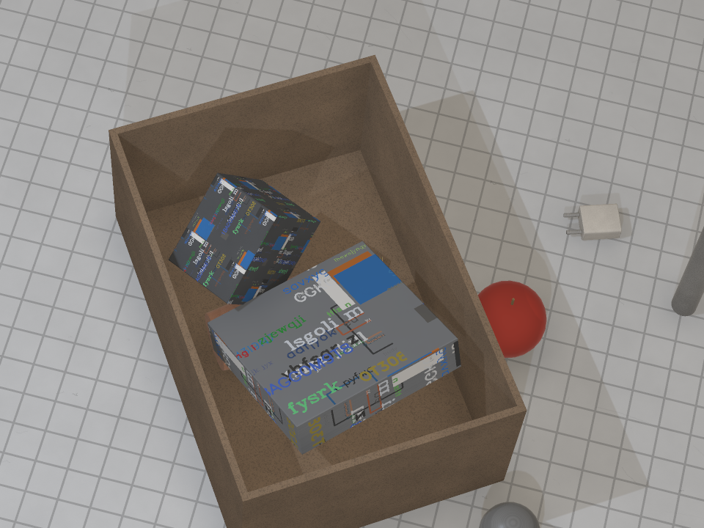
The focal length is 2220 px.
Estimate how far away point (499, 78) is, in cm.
227.1
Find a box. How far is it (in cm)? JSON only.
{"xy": [334, 346], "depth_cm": 195.8}
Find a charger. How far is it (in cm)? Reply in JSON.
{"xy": [597, 221], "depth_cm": 218.3}
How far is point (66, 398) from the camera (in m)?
2.087
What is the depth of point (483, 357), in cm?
198.8
